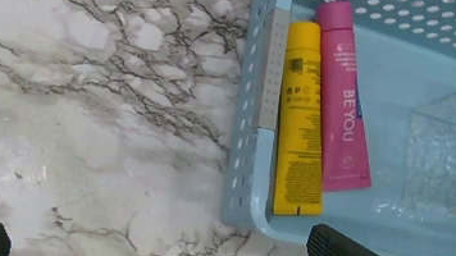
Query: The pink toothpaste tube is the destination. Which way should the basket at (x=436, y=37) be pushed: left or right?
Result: left
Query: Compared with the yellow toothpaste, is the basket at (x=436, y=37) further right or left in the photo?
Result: right
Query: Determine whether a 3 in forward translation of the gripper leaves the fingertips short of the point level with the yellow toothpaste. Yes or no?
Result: yes
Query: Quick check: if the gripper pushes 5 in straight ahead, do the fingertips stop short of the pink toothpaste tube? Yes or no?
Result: yes
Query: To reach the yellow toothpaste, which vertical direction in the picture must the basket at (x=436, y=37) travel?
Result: down
